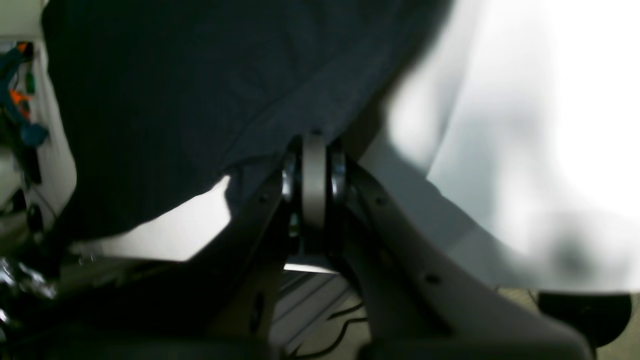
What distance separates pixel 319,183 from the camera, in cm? 9.4
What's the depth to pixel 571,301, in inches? 24.4
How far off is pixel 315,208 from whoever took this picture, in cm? 9.4
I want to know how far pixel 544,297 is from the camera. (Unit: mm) 657
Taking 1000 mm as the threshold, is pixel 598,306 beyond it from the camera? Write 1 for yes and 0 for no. 0
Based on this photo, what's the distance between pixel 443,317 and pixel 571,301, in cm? 83.6
